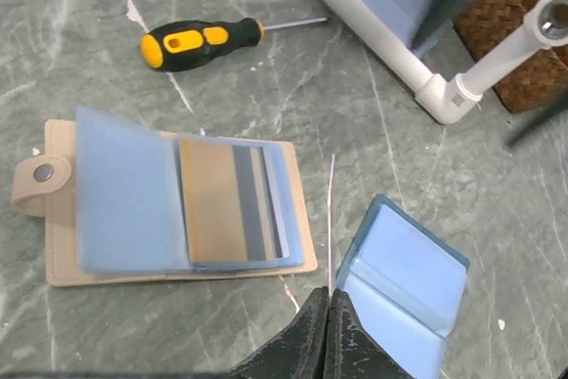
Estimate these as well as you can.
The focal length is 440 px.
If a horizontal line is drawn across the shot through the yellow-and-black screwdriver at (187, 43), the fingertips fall below it.
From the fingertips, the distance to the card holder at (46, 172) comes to 17 centimetres.
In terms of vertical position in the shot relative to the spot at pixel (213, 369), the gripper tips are further up.
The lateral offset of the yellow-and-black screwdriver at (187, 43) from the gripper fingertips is 11 centimetres left.
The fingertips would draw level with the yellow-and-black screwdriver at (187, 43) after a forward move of 22 centimetres.
